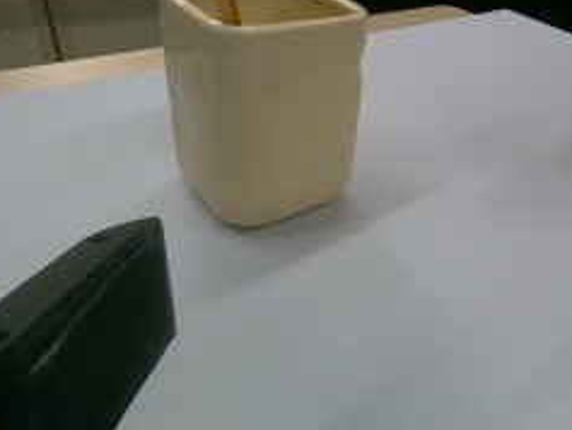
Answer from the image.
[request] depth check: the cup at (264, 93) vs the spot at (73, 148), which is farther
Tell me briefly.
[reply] The spot at (73, 148) sits farther back.
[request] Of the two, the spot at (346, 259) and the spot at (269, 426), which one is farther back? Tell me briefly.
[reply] Farther: the spot at (346, 259)
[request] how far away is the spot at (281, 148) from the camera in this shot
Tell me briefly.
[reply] The spot at (281, 148) sits about 25.5 centimetres away.
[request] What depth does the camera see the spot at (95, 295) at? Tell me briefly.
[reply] 7.0 centimetres or so.
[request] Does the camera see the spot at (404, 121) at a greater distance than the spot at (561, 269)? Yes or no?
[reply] Yes.
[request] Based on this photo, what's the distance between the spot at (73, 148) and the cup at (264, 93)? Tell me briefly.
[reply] My estimate is 16.8 centimetres.
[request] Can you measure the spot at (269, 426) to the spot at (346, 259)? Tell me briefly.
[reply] About 9.7 centimetres apart.
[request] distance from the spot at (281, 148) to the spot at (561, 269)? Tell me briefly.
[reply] About 16.2 centimetres apart.
